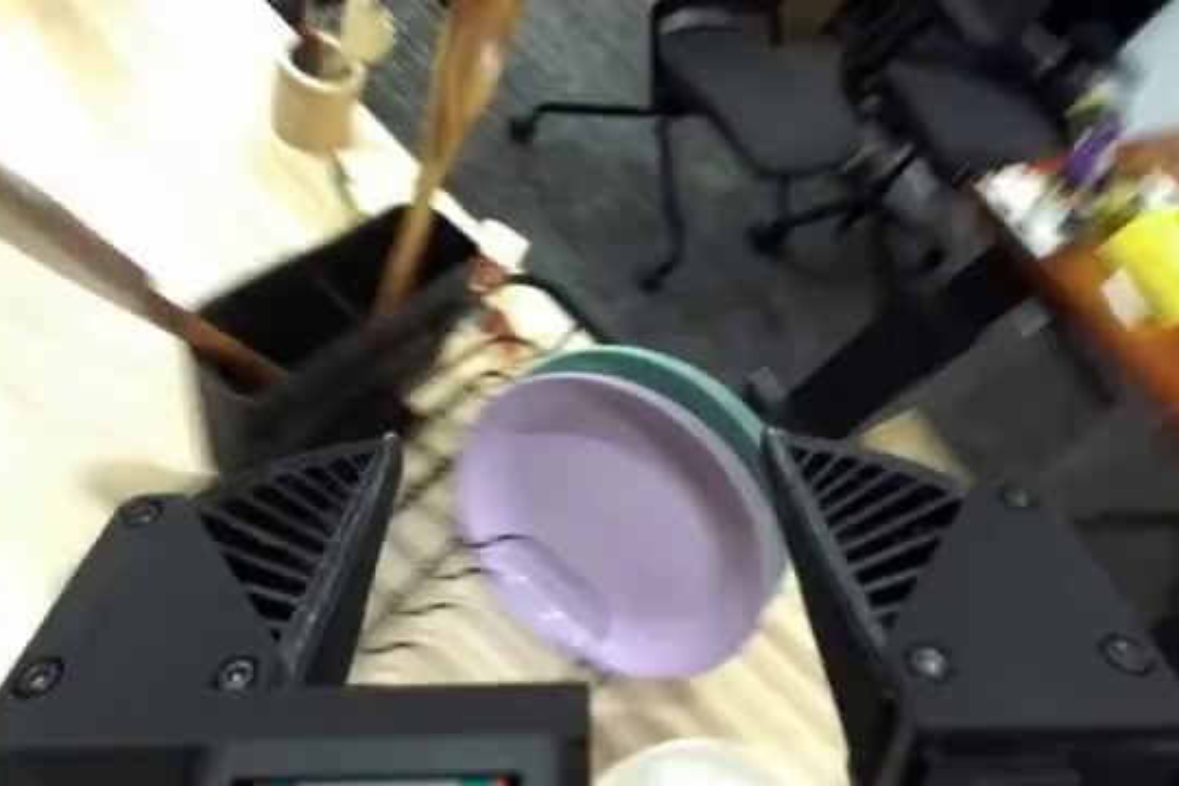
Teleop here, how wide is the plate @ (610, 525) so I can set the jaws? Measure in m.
0.175m wide.

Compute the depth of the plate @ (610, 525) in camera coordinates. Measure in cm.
That's 42.4cm.

